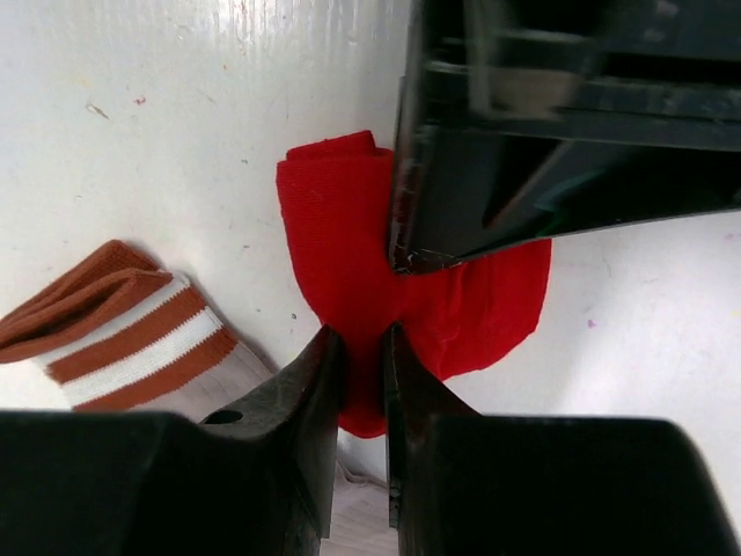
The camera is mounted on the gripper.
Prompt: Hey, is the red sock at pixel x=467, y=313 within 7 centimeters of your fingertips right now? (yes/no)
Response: Yes

